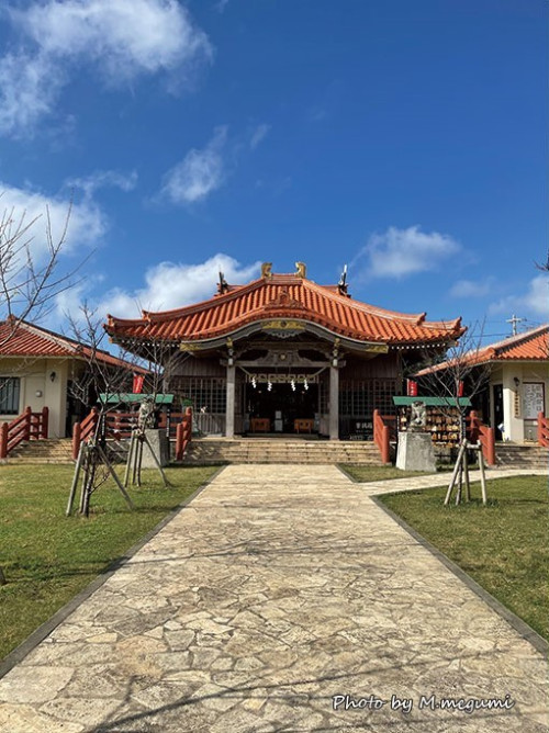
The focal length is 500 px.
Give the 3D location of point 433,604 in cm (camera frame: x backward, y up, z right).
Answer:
(-459, -216, 144)

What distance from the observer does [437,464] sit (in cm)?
1600

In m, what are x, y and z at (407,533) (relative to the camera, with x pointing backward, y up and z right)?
(-7.20, -2.39, 1.91)

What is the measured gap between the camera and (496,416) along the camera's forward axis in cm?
2206

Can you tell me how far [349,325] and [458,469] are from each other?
12.3m

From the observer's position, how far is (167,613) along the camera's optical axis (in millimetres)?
4301

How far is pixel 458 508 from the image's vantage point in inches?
350

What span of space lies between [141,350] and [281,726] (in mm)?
17952

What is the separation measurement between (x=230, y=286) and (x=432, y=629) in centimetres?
2215

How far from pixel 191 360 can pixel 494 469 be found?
11.5 meters

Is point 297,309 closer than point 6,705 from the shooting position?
No

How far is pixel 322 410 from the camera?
2059 cm

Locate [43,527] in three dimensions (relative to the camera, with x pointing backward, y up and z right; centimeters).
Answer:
(-736, -235, -338)

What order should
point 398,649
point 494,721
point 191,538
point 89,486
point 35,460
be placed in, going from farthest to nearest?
point 35,460
point 89,486
point 191,538
point 398,649
point 494,721

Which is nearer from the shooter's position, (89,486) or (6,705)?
(6,705)

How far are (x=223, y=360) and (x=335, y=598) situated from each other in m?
14.6

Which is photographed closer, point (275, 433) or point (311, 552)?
point (311, 552)

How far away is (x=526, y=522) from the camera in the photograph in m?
7.88

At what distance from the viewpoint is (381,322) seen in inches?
846

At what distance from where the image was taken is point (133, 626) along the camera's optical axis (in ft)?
13.3

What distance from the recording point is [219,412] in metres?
20.0

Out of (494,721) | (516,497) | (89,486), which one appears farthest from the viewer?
(516,497)

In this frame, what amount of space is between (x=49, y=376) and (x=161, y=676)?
18477 mm
